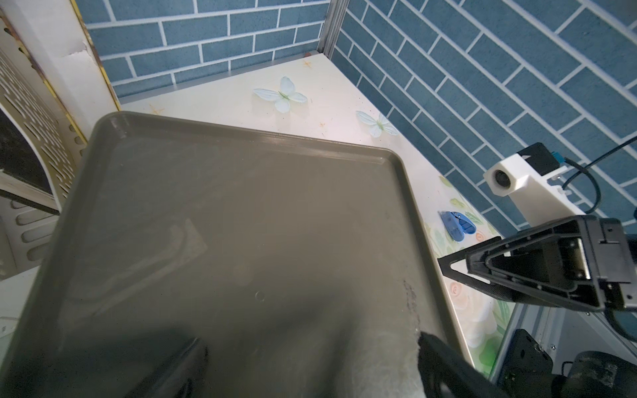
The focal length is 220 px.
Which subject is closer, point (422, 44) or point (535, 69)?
point (535, 69)

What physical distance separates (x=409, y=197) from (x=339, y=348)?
0.108 meters

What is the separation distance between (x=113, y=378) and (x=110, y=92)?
0.664 ft

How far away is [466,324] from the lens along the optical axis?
1.248 feet

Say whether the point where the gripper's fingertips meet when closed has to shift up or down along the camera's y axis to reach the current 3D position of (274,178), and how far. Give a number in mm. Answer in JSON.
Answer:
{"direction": "up", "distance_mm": 71}

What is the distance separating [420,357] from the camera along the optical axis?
0.298 feet

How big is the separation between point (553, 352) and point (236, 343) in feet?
1.943

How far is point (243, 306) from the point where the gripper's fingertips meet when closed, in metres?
0.038

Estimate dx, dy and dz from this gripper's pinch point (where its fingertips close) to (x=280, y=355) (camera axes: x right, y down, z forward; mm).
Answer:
(-15, 13, 11)

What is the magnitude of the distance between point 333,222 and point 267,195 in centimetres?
4.5

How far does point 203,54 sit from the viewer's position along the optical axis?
1.431 ft

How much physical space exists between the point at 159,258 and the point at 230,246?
33 millimetres

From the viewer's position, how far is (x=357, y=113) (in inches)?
21.09

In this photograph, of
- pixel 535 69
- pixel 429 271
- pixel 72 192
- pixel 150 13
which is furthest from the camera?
pixel 535 69

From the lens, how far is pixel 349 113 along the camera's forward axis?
0.525 meters

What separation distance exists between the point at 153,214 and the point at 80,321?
0.164 ft

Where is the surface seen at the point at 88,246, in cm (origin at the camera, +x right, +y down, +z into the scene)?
(-10.3, 1.4, 10.3)

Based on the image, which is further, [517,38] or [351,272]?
[517,38]

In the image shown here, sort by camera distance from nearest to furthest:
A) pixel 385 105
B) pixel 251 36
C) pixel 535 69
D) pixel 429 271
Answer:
pixel 429 271, pixel 535 69, pixel 251 36, pixel 385 105

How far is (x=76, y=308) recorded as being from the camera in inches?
3.63

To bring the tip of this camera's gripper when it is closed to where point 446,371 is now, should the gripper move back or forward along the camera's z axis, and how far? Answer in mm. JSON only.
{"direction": "back", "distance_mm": 21}

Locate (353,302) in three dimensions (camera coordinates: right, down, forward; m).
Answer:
(0.024, 0.048, 0.127)

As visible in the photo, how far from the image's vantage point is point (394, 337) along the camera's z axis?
125mm

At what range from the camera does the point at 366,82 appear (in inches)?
24.44

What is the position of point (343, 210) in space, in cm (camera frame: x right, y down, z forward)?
(2.2, -0.1, 15.1)

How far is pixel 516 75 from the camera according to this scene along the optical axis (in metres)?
0.405

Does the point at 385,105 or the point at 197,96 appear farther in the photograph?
the point at 385,105
